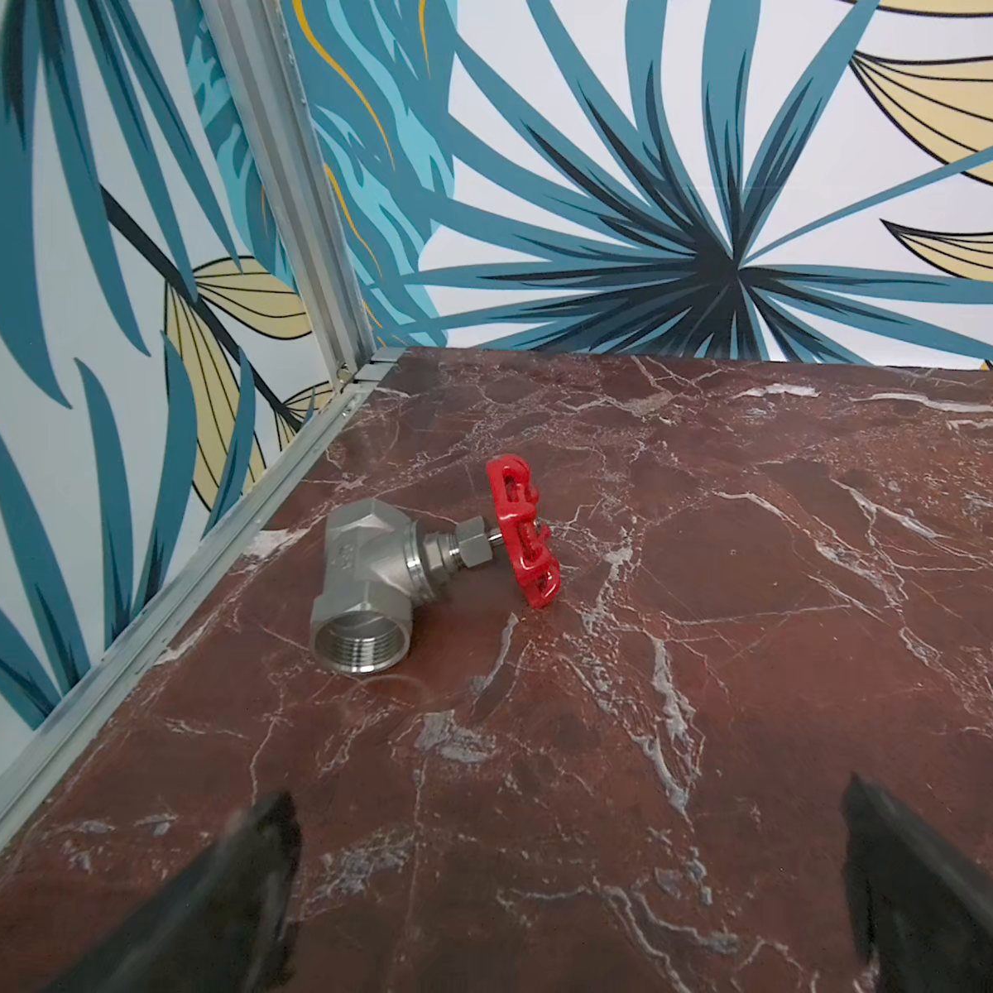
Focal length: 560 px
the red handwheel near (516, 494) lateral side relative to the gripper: Left.
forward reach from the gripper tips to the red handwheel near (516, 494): 0.136m.
